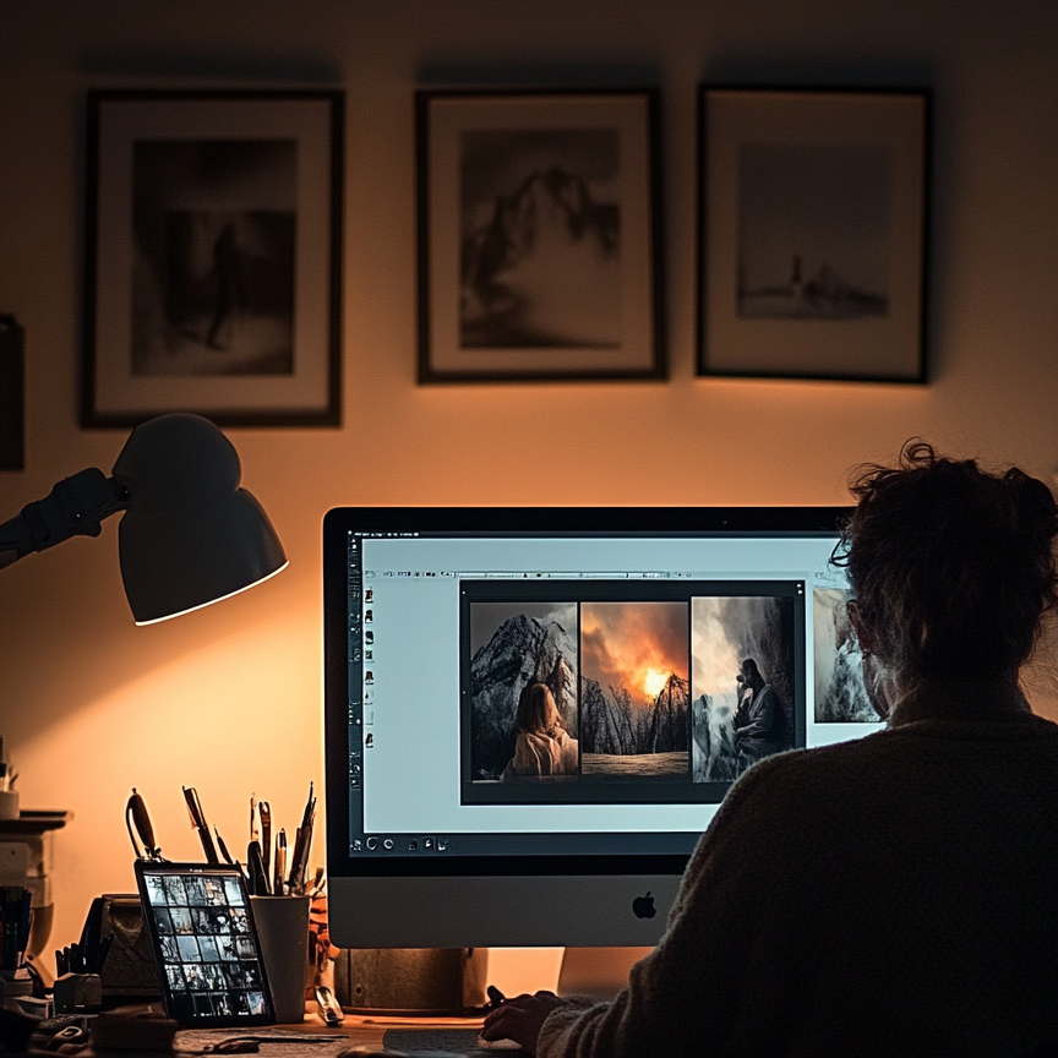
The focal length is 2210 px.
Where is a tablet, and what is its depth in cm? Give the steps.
Location: (205, 944)
Edge pixels: (170, 863), (239, 1026)
Span in pixels = sqrt((239 - 170)^2 + (1026 - 863)^2) = 177 px
Real span: about 18.1 cm
Distance = focal length * real span / span in pixels = 2210 * 18.1 / 177 = 226.0 cm
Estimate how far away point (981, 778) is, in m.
1.864
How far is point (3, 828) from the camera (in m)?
2.519
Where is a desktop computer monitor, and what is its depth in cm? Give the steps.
Location: (561, 707)
Edge pixels: (327, 827), (839, 567)
Span in pixels = sqrt((839 - 327)^2 + (827 - 567)^2) = 574 px
Real span: about 59.4 cm
Distance = focal length * real span / span in pixels = 2210 * 59.4 / 574 = 228.7 cm
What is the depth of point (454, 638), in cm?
229.4
